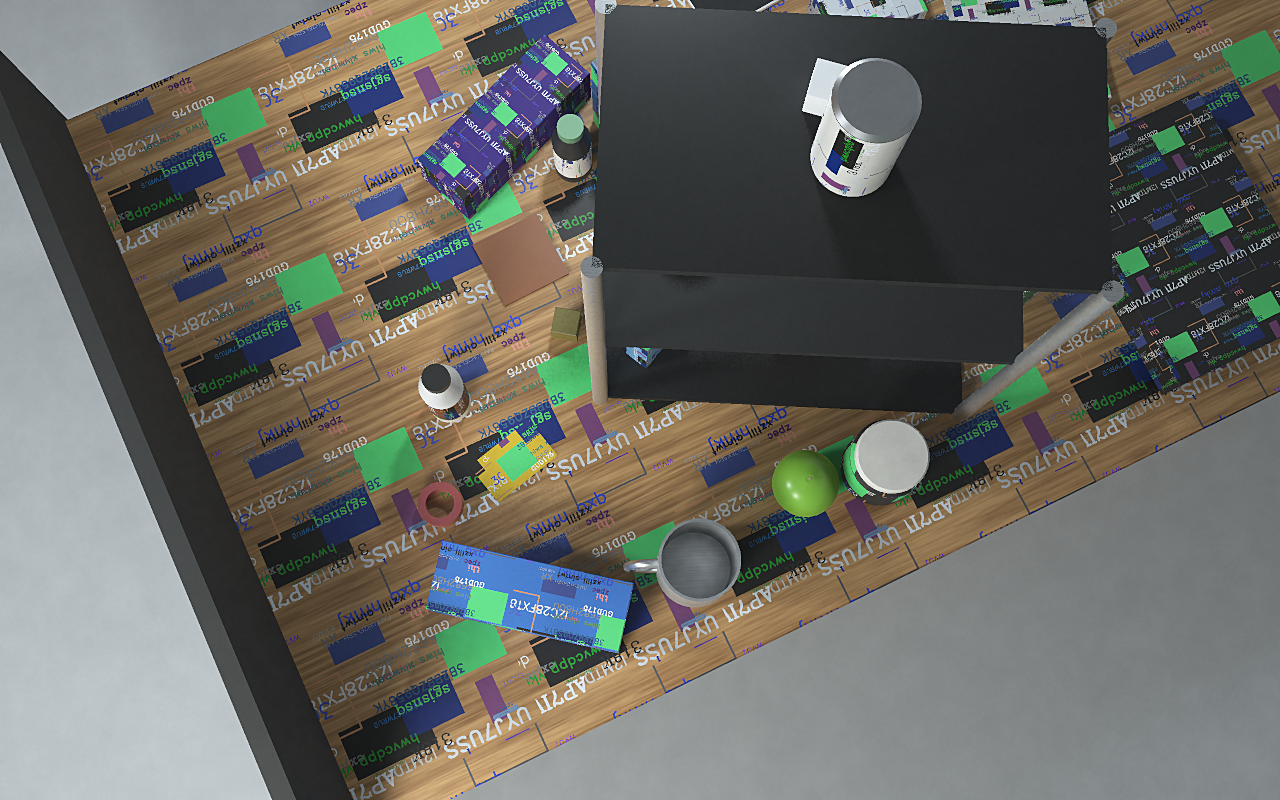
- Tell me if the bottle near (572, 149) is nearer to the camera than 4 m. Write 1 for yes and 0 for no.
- 1
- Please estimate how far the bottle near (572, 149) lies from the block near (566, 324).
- Roughly 0.20 m.
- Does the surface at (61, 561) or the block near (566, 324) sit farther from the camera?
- The surface at (61, 561).
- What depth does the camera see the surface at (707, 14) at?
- Roughly 1.16 m.
